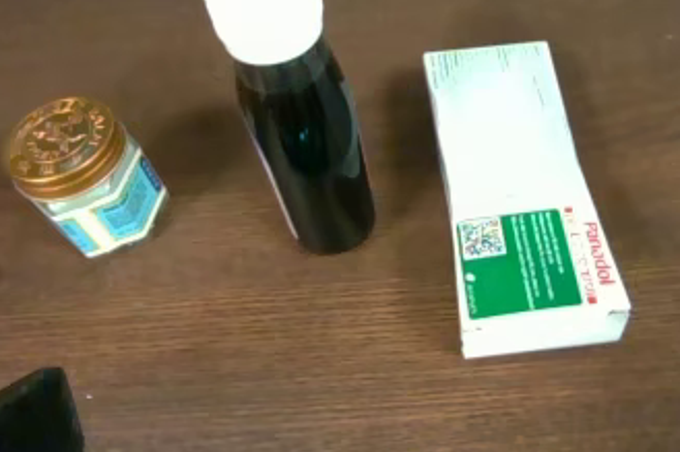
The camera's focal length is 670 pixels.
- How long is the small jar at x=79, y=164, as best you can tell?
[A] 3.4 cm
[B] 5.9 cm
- B
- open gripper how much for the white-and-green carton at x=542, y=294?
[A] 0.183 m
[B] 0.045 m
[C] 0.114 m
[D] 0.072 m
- B
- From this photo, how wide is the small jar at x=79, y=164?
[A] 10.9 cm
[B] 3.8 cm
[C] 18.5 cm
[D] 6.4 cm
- B
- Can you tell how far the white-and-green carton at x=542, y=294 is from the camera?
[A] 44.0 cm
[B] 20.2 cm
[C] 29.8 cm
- B
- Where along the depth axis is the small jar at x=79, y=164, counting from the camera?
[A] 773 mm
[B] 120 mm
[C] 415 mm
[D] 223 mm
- D
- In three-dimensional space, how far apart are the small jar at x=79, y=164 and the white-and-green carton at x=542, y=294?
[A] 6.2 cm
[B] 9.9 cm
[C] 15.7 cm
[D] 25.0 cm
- C
